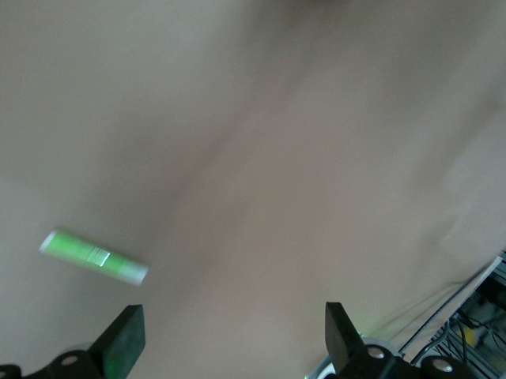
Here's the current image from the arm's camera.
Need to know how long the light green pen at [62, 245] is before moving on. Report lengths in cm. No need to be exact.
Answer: Approximately 13 centimetres.
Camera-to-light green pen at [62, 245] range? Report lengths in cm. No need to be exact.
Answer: Around 39 centimetres.
